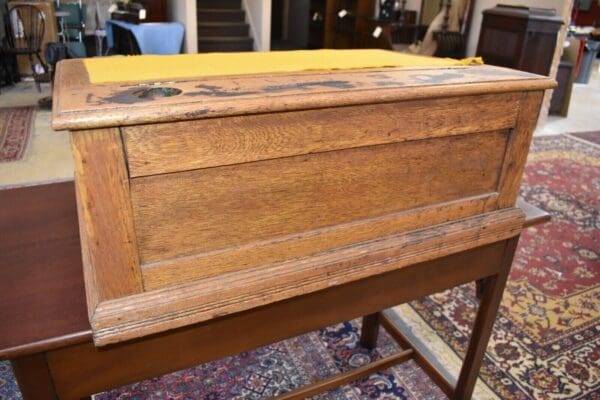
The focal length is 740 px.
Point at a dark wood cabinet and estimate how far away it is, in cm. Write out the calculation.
Pixel: (519, 37)
Edges: (479, 35), (556, 39)
Size in pixels = √((556 − 479)² + (39 − 35)²) = 77 px
Physical size ≈ 52.0 cm
Depth = focal length × physical size / size in pixels = 740 × 52.0 / 77 = 499.7 cm
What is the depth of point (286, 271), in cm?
139.4
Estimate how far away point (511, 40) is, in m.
5.019
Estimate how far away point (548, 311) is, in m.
2.704
